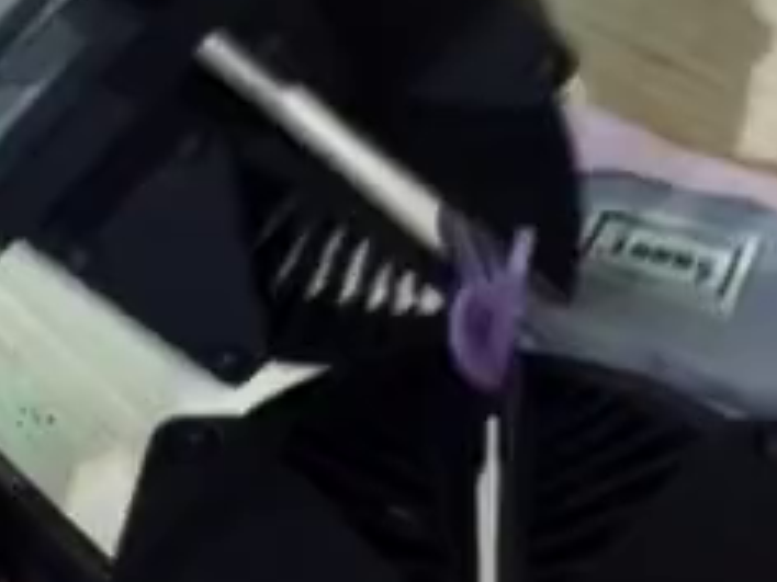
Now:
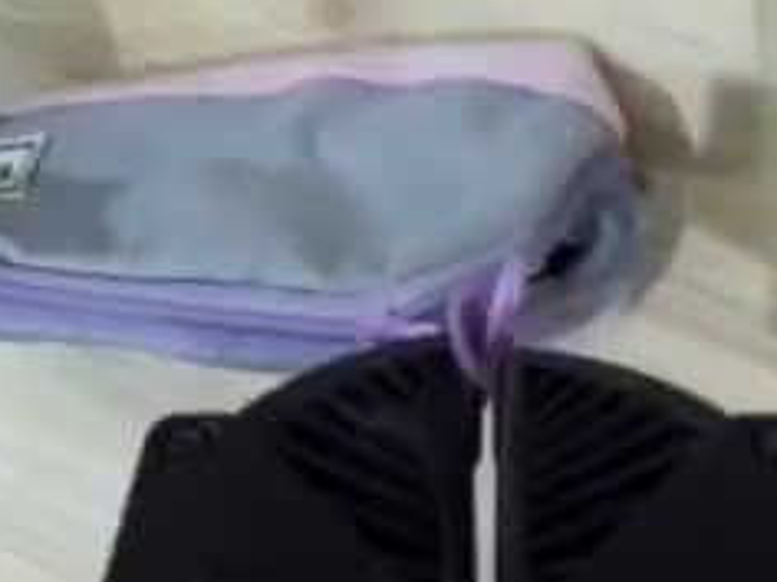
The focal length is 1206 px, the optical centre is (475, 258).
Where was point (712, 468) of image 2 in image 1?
on the gripper
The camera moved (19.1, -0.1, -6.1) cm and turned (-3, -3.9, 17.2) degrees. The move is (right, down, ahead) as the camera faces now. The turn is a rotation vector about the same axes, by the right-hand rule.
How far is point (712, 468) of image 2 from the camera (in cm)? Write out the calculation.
Same point in image 1: it moves with the camera, so can't triangulate
Depth ≈ 14.2 cm
